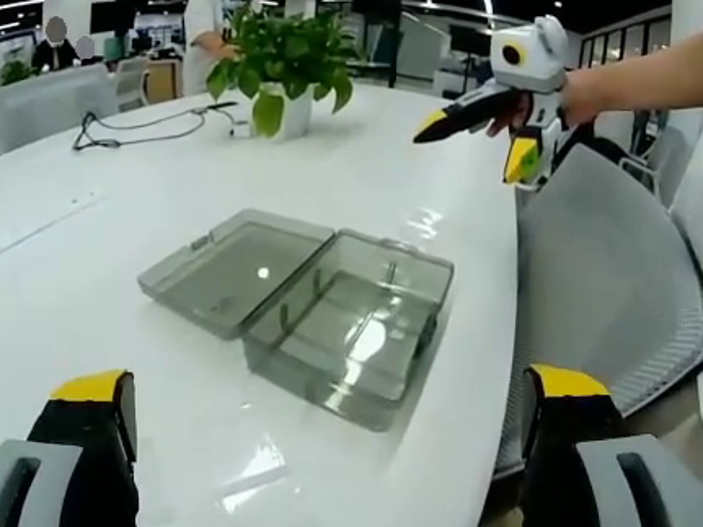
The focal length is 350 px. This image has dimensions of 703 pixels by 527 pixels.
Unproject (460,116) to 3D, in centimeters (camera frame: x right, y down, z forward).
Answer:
(12.3, -15.7, 33.7)

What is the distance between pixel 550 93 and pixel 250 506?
1.401ft

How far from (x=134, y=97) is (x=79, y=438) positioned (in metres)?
3.169

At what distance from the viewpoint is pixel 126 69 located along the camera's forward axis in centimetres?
197.3

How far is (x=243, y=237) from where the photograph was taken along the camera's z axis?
1.109 feet

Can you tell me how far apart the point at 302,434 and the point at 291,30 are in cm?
69.6

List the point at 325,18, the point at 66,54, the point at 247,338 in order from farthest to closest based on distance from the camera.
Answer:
the point at 66,54 > the point at 325,18 > the point at 247,338

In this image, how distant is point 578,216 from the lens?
1.146ft

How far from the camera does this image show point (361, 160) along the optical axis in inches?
25.17

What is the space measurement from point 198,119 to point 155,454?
879 mm

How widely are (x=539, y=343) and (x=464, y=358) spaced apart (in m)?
0.078

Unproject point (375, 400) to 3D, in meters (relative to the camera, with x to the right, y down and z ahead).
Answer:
(0.015, 0.079, 0.186)

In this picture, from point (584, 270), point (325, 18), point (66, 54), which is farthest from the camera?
point (66, 54)

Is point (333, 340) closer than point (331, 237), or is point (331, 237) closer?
point (333, 340)

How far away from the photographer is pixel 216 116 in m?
0.856

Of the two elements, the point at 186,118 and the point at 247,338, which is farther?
the point at 186,118

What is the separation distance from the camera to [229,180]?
1.659ft

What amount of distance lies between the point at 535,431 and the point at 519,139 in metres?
0.265

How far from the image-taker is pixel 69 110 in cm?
74.3

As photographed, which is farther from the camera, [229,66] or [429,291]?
[229,66]

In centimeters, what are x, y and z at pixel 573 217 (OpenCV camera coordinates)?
(27.5, -4.7, 35.8)

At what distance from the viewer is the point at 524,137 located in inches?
10.51

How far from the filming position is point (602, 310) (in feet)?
0.771
